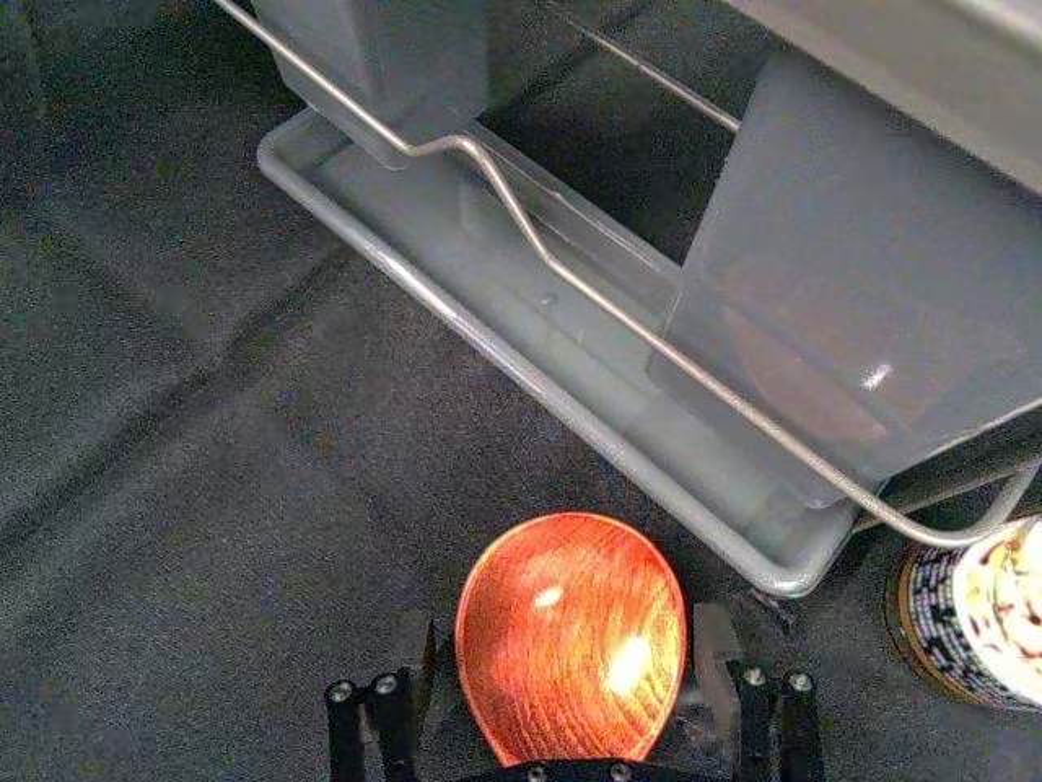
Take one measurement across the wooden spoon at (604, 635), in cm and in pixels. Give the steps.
True size ≈ 6.2 cm
Edge pixels: (453, 641), (687, 632)
Apparent size = √((687 - 453)² + (641 - 632)²) = 234 px
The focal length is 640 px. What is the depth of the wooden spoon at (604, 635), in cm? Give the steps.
Distance from the camera = focal length × true size / apparent size = 640 × 6.2 / 234 = 17.0 cm
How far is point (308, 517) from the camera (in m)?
0.196
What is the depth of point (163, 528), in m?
0.195
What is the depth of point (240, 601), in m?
0.187
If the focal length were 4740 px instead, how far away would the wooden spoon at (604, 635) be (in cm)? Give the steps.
Distance from the camera = focal length × true size / apparent size = 4740 × 6.2 / 234 = 125.6 cm
